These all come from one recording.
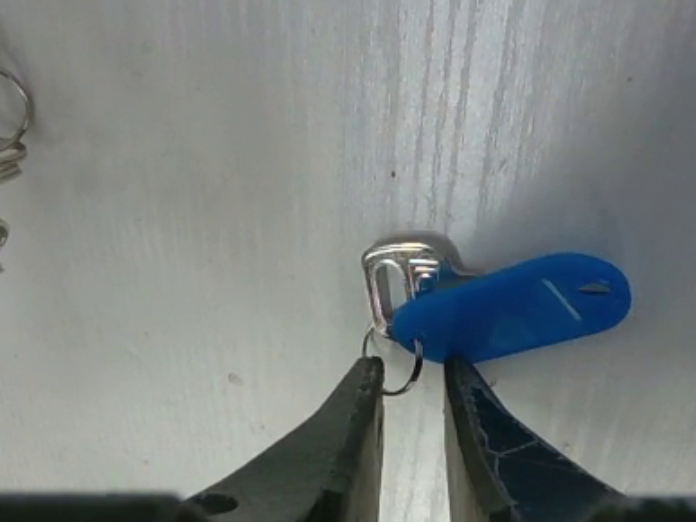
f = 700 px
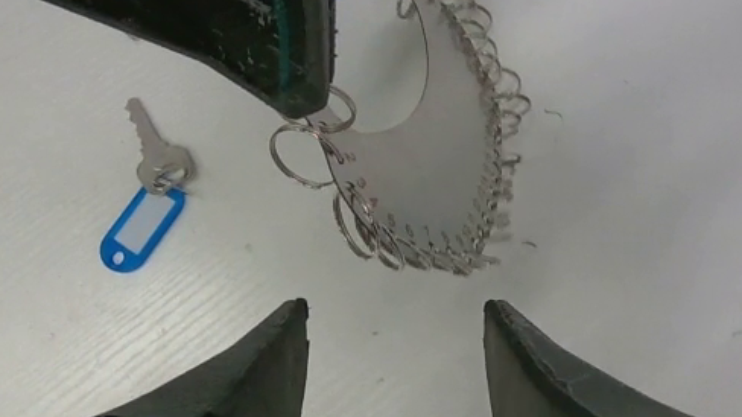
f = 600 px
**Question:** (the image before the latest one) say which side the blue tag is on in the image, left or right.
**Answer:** right

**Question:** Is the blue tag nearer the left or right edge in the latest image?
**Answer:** left

